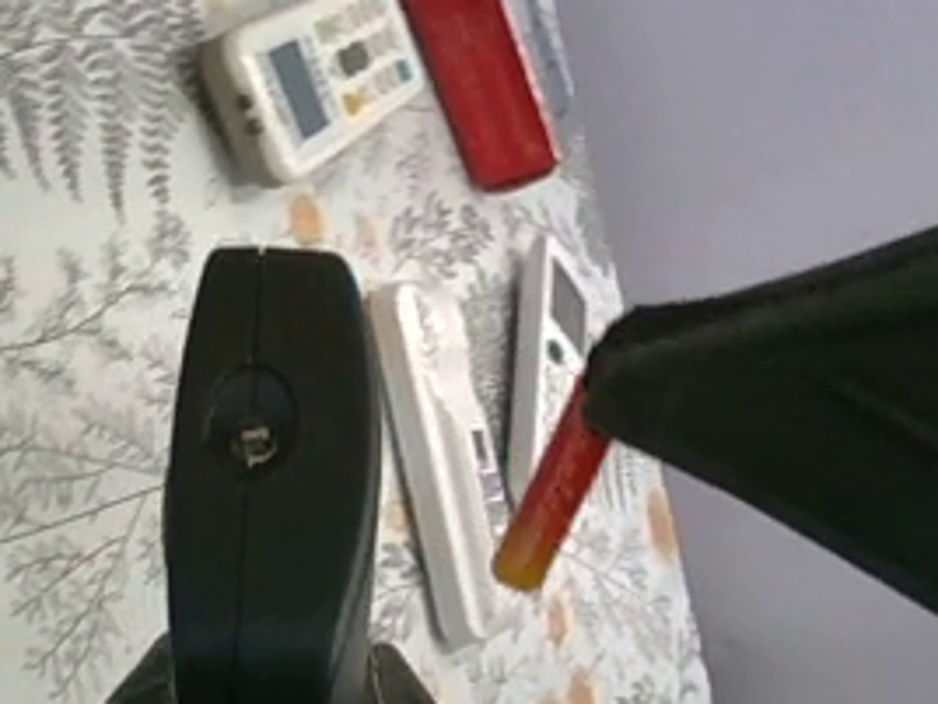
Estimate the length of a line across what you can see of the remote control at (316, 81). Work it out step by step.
True span ≈ 4.7 cm
Endpoints: (287, 8), (344, 147)
Span in pixels = sqrt((344 - 287)^2 + (147 - 8)^2) = 150 px
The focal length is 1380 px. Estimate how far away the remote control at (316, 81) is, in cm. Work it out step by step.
Depth = focal length * true span / span in pixels = 1380 * 4.7 / 150 = 43.2 cm
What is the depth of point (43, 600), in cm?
32.5
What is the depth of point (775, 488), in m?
0.222
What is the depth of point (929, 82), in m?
0.710
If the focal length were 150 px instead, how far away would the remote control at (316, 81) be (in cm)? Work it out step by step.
Depth = focal length * true span / span in pixels = 150 * 4.7 / 150 = 4.7 cm
